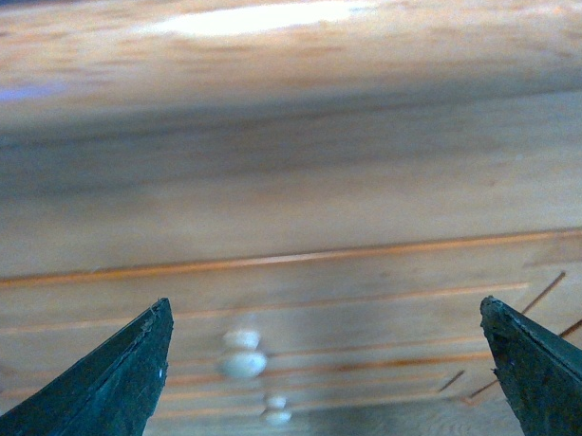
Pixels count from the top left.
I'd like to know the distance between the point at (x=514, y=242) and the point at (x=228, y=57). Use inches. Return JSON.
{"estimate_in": 4.5}
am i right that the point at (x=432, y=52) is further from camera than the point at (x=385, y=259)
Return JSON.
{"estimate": false}
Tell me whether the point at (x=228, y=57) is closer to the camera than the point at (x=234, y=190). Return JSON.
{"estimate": true}
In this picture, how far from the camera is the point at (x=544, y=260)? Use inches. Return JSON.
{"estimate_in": 5.5}
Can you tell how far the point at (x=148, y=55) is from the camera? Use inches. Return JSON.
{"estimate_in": 2.5}
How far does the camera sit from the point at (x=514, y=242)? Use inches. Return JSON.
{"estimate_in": 5.1}
